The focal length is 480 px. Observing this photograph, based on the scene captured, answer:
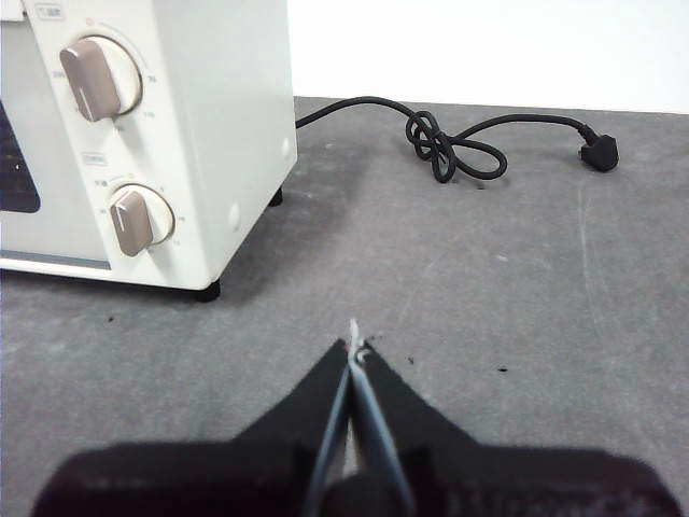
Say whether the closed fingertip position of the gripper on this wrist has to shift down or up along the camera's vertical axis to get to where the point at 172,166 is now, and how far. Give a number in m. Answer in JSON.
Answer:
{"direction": "up", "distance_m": 0.073}

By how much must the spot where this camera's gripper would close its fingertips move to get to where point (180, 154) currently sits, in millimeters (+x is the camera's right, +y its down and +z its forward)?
(-88, -78, 115)

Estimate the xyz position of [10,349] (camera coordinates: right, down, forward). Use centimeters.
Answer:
(-20.7, 5.6, 29.4)

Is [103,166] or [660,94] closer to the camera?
[103,166]

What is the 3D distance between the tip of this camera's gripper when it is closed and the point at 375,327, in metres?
0.183

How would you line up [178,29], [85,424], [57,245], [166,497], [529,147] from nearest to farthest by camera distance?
[166,497] < [178,29] < [85,424] < [57,245] < [529,147]

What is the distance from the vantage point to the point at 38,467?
0.755ft

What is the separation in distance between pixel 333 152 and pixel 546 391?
0.375 metres

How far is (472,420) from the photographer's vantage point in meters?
0.257

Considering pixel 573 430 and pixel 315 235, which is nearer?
pixel 573 430

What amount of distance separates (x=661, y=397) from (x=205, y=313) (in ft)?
0.911

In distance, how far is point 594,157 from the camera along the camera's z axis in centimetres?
51.4

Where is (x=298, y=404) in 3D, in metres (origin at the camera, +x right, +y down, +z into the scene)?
(-0.010, 0.027, 0.090)

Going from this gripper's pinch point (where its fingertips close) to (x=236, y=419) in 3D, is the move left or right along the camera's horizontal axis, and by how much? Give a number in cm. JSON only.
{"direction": "left", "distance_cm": 6.1}

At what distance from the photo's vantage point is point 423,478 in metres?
0.060

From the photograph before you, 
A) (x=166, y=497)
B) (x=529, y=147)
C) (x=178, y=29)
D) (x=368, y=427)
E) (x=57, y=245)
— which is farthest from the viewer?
(x=529, y=147)

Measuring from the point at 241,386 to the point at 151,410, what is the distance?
0.048 meters

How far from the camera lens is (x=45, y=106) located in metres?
0.247

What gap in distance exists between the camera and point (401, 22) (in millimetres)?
676

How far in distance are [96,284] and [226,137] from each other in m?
0.152

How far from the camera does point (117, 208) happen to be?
25.2 cm

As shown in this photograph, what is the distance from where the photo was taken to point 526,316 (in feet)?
1.068

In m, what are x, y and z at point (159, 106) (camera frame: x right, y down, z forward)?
(-0.093, -0.073, 0.235)

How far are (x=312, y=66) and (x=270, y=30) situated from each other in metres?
0.405

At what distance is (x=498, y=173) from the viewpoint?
47.3cm

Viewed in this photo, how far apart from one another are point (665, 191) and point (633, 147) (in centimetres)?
11.8

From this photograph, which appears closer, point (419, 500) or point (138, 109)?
point (419, 500)
